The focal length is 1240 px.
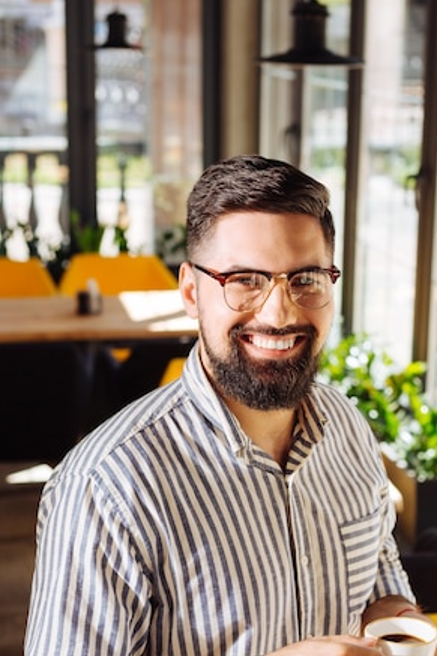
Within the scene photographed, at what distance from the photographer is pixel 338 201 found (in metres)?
6.68

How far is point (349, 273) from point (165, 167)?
2.26m

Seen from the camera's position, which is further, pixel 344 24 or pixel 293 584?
pixel 344 24

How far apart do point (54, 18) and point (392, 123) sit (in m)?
3.16

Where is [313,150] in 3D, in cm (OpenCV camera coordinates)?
(55, -102, 718)

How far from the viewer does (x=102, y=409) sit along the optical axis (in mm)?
6166

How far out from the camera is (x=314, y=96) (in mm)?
7095

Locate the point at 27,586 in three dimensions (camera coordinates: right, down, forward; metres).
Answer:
(-0.76, 1.03, 4.91)

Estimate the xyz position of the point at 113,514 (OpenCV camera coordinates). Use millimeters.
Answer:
(-127, 225, 1490)

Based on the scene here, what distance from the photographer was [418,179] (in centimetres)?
539

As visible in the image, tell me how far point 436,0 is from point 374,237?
140 centimetres

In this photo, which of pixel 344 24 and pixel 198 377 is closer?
pixel 198 377

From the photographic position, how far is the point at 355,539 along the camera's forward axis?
1.70m

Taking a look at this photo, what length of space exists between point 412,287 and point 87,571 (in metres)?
4.36

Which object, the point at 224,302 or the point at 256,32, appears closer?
the point at 224,302

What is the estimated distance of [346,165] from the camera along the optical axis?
6459 mm

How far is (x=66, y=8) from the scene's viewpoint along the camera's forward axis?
8.12m

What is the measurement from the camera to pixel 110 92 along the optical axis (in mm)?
8301

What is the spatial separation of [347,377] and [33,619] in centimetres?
424

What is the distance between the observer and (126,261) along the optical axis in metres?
7.31

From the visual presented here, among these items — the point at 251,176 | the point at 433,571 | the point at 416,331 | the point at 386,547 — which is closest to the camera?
the point at 251,176

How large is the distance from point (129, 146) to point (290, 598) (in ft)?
23.0

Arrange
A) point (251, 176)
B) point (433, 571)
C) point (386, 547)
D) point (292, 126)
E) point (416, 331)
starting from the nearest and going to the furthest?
point (251, 176), point (386, 547), point (433, 571), point (416, 331), point (292, 126)
